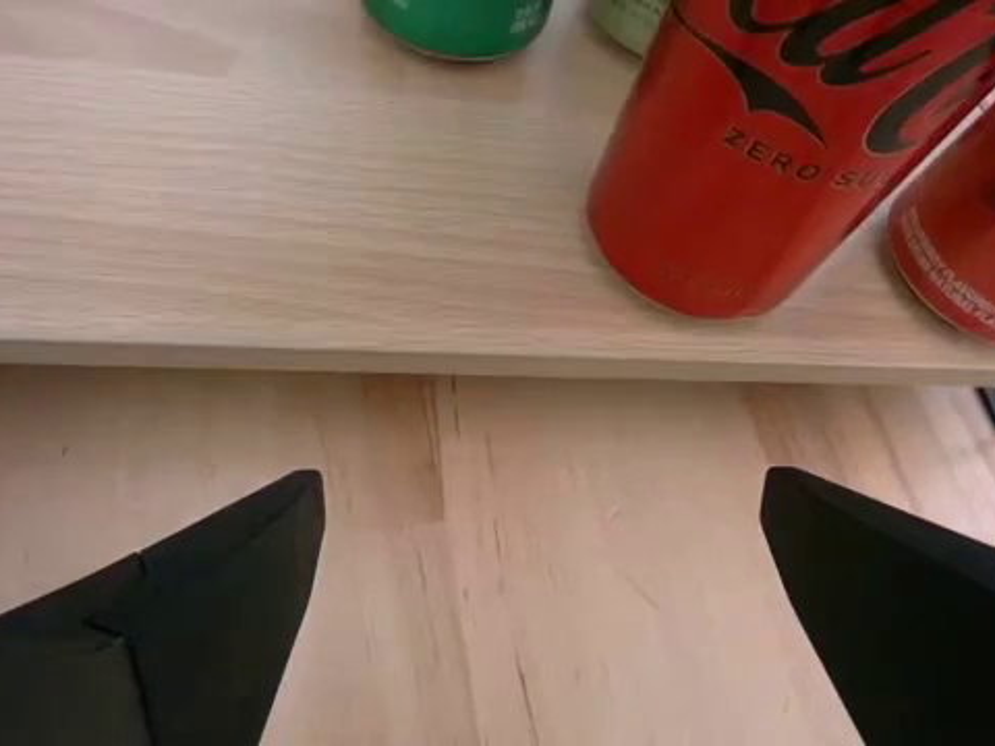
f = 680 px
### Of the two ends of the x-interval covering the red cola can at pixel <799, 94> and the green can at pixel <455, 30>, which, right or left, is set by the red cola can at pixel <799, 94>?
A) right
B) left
A

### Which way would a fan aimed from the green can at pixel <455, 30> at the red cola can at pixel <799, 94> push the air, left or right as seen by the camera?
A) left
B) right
B

